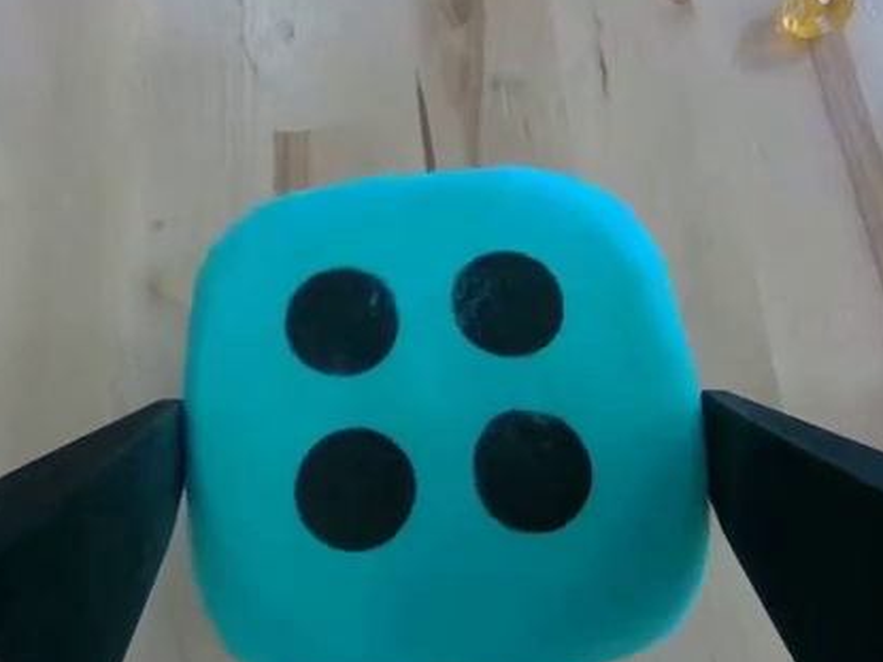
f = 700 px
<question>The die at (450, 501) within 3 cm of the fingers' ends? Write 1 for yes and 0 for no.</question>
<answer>1</answer>
